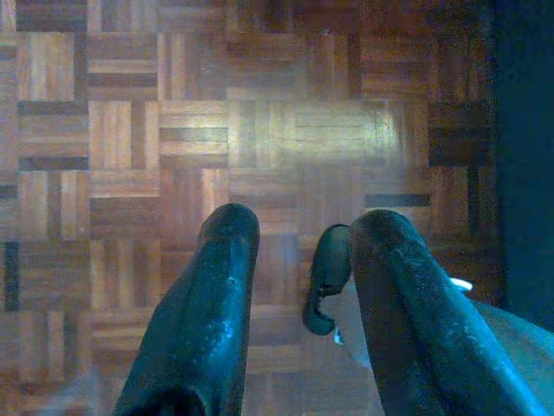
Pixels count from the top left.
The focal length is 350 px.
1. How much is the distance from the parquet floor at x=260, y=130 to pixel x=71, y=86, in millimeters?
Roughly 345 millimeters in a straight line.
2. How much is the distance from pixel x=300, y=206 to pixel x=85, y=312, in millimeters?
Roughly 427 millimeters in a straight line.
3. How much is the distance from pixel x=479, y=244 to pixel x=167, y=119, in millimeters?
Roughly 611 millimeters in a straight line.
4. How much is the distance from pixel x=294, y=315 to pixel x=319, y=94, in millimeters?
Roughly 399 millimeters in a straight line.
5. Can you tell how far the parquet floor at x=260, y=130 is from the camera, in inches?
24.8 inches from the camera.
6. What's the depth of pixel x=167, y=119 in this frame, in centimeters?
62.7 centimeters, roughly.
